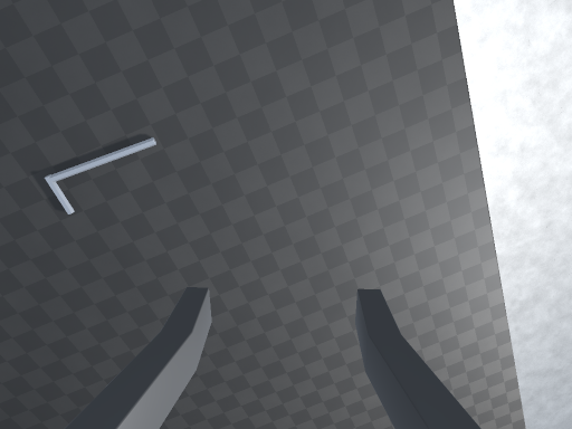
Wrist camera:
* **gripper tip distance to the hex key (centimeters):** 20.1
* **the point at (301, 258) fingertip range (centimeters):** 19.0
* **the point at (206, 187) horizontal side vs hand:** left
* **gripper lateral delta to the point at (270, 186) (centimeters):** 1.5 to the left
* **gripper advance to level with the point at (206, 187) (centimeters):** 15.9
